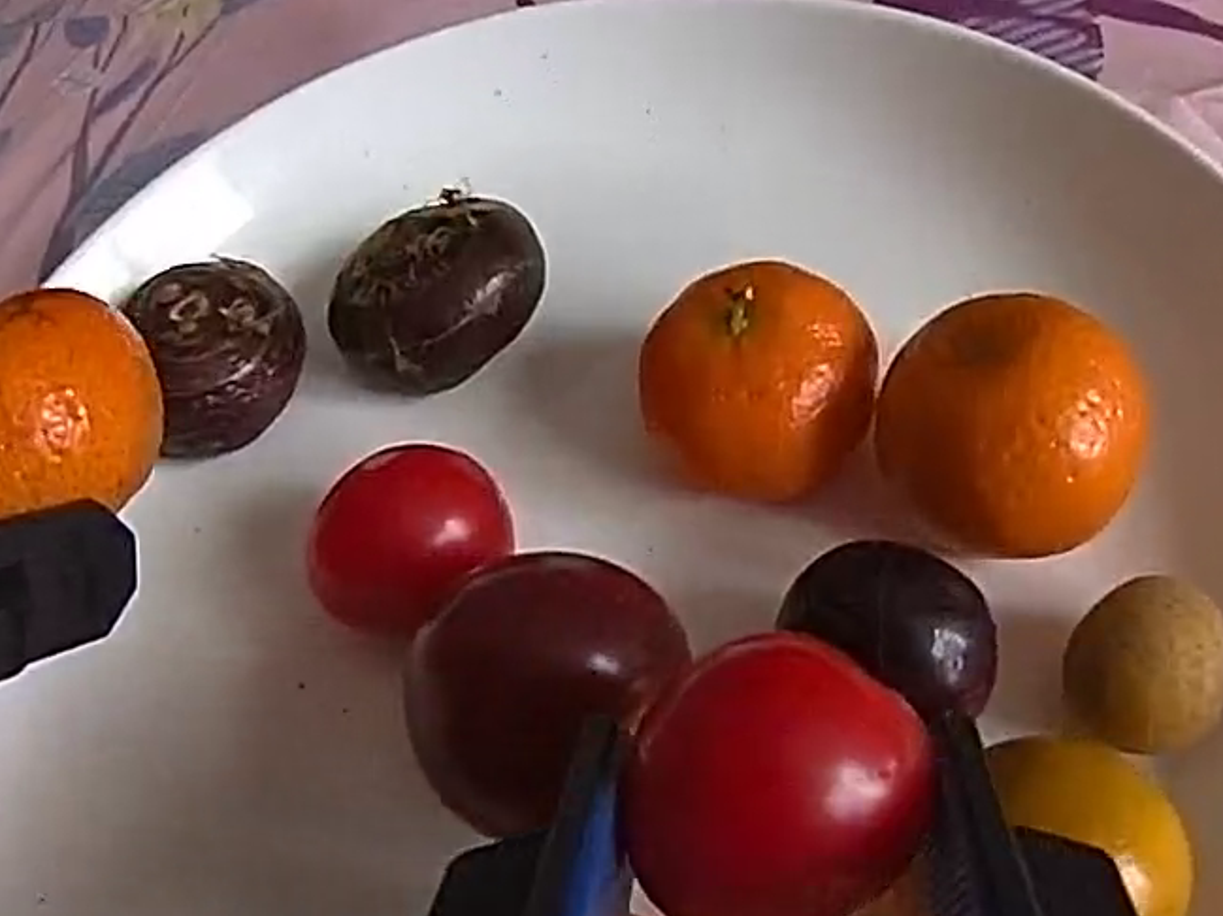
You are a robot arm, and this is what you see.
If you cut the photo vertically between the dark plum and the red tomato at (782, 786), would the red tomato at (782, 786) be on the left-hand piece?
No.
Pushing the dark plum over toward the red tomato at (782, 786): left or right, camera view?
Right.
